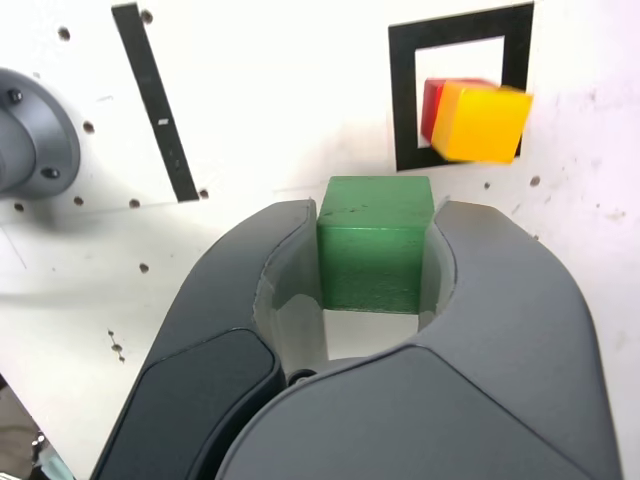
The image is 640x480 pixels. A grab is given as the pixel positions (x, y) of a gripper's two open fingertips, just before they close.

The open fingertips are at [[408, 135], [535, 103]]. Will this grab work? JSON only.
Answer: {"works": true}

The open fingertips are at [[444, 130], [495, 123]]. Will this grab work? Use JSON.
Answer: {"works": false, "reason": "too_narrow"}

